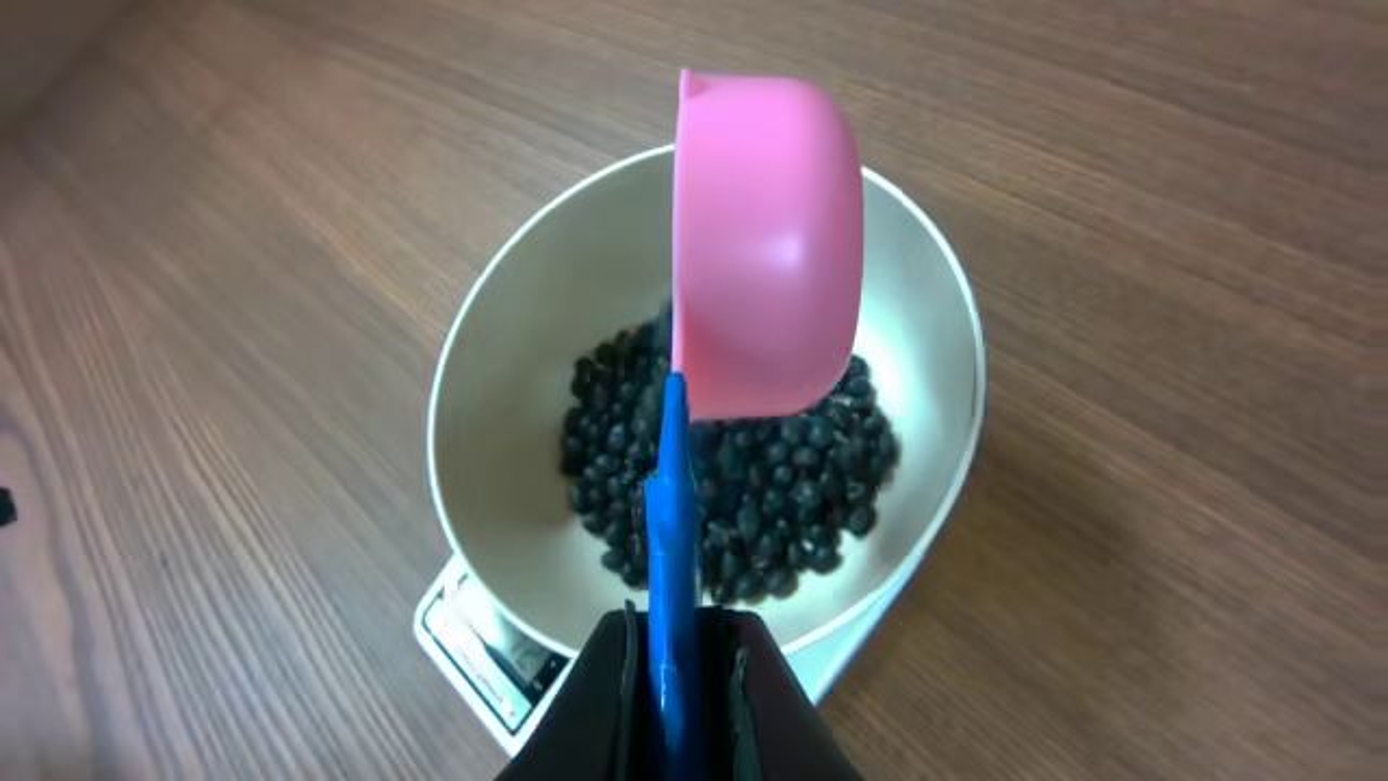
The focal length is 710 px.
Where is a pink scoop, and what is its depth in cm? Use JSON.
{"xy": [768, 181], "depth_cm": 12.6}
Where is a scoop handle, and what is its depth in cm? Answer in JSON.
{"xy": [673, 517], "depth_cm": 8.5}
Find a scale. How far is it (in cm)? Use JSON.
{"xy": [504, 671], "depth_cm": 27.8}
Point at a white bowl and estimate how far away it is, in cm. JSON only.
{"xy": [571, 285], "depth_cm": 26.4}
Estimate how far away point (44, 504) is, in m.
0.431
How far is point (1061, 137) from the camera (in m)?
0.305
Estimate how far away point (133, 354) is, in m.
0.458
